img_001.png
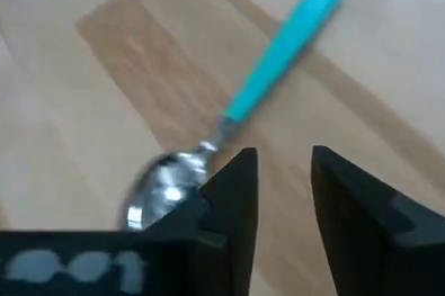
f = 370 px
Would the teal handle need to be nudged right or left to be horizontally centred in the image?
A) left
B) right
A) left
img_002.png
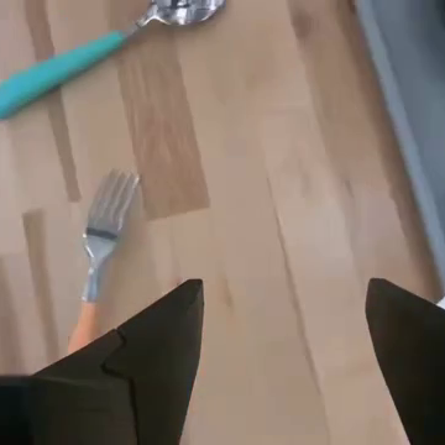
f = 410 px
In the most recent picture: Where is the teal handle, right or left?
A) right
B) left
B) left
